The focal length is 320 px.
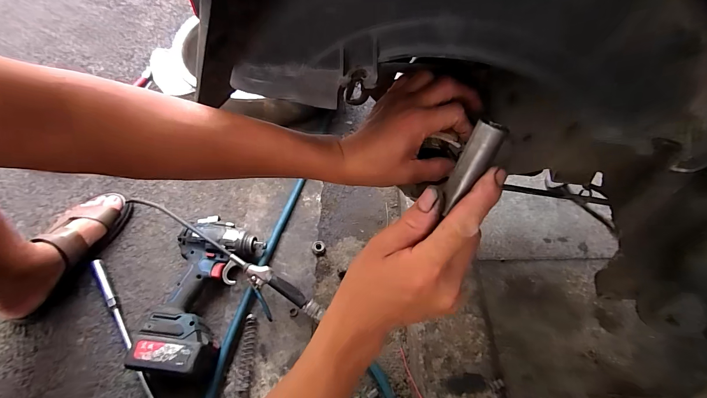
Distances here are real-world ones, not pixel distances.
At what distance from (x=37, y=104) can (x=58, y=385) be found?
1.654 feet

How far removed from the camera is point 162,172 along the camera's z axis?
30.3cm

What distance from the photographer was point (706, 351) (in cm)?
47.1

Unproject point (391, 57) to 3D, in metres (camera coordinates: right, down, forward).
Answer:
(0.028, -0.104, 0.239)

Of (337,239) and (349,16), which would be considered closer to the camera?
(349,16)

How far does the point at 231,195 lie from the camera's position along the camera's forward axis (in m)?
0.692

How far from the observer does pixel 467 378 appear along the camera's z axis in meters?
0.472

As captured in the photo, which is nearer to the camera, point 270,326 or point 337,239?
point 270,326

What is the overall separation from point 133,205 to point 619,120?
0.786m

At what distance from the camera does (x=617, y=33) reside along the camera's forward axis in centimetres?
19.8

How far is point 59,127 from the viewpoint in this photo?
0.253 metres

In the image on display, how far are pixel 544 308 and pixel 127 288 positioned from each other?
719 mm

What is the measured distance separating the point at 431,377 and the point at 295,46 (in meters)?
0.463

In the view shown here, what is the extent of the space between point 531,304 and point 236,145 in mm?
502

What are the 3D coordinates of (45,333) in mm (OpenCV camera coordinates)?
(-518, 225, 545)

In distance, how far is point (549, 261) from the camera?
0.558m

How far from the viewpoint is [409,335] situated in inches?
20.36

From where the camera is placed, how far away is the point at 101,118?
26.4 cm

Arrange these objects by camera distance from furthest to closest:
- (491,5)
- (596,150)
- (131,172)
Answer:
(596,150)
(131,172)
(491,5)

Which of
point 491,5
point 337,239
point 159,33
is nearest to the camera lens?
point 491,5

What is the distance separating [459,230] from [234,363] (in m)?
0.477

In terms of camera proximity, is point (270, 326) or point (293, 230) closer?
point (270, 326)

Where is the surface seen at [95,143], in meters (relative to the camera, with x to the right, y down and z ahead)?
(-0.215, -0.046, 0.270)
